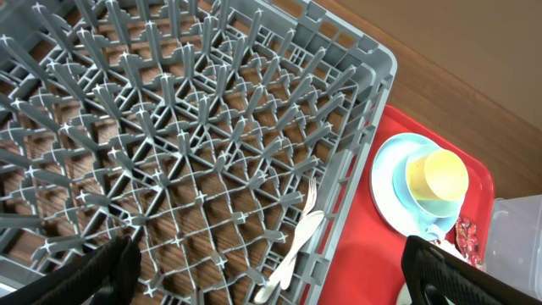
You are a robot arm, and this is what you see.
If this photo were turned upside down, would the yellow cup located at (437, 174) show up to the right or left of the white spoon located at (307, 225)? left
Suppose the yellow cup located at (437, 174) and the white spoon located at (307, 225) swapped spots. In the image, which side of the white spoon located at (307, 225) would the yellow cup located at (437, 174) then be on: left or right? left
